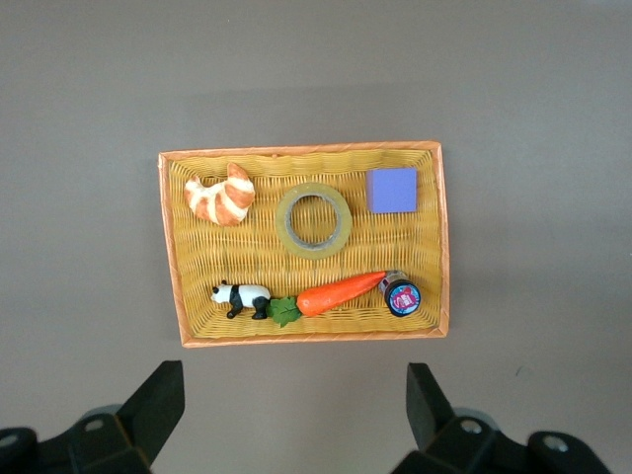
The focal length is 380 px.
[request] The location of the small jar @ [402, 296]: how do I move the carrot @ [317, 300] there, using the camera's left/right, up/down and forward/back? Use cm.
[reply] 11.8 cm right / 1.4 cm up / 5.4 cm back
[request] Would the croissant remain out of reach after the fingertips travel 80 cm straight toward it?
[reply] no
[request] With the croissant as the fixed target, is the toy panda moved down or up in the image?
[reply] up
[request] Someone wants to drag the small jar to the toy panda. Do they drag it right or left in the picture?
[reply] left
